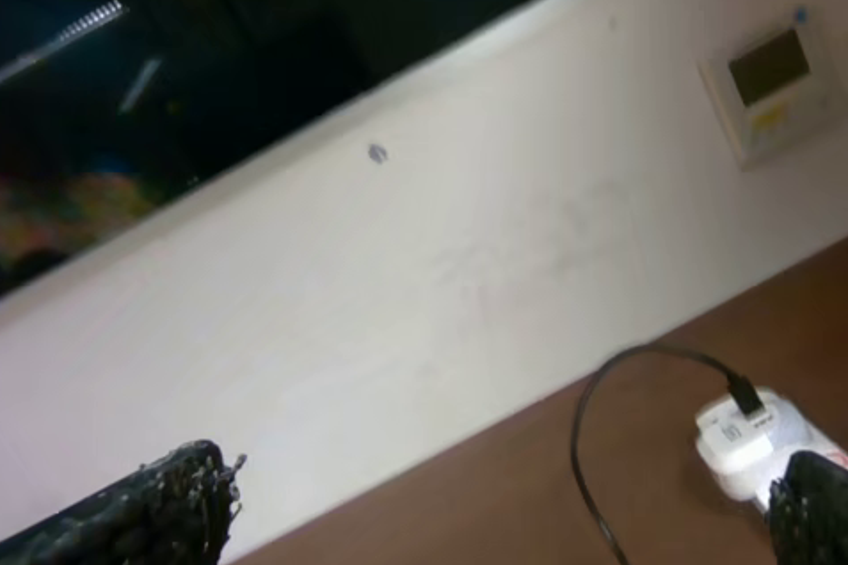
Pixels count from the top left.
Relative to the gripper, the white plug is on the right.
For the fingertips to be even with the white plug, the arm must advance 9 in.
